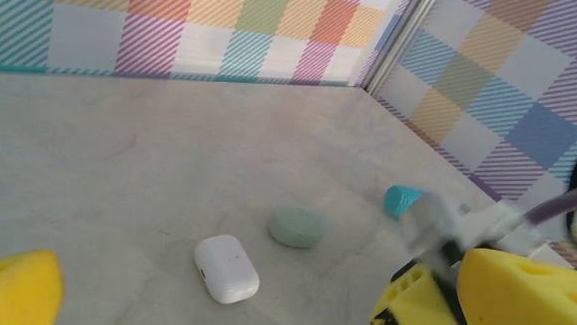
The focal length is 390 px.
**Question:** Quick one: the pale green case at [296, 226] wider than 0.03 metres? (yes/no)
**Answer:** yes

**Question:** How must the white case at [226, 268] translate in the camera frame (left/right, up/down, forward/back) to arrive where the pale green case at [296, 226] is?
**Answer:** 0.067 metres to the right, 0.013 metres up and 0.084 metres forward

